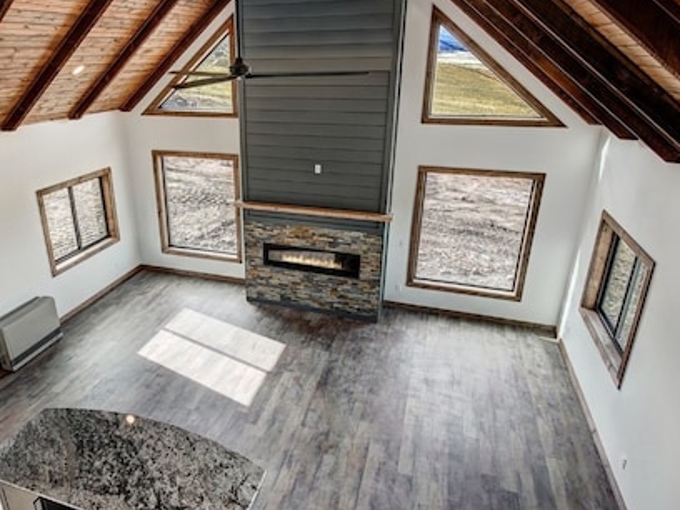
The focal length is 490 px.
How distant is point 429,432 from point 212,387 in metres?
2.31

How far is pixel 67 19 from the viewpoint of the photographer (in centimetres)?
420

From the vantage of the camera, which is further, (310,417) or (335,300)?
(335,300)

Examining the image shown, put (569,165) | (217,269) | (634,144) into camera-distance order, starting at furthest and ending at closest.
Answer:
(217,269) → (569,165) → (634,144)

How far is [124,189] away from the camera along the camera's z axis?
732cm

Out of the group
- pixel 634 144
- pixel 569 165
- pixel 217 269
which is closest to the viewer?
pixel 634 144

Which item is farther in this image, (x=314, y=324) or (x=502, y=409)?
(x=314, y=324)

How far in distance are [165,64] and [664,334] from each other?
21.1 feet

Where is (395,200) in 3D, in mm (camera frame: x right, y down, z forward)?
(702, -737, 6776)

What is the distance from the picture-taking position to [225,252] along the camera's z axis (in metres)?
7.75

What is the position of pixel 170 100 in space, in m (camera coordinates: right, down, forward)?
(-2.56, -2.32, 7.02)

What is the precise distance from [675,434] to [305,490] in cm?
270

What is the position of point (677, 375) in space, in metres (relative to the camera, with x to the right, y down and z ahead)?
(2.25, 0.81, 3.76)

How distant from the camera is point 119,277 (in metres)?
7.50

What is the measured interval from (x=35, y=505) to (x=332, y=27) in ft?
17.6

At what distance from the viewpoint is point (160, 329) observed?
6.38m

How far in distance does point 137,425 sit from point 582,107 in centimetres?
531

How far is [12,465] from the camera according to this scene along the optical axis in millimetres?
2998

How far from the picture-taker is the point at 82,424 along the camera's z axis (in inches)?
132

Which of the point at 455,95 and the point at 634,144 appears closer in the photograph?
the point at 634,144

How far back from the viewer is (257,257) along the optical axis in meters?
6.96

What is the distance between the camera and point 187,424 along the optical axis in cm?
482

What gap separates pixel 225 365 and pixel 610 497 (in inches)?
151
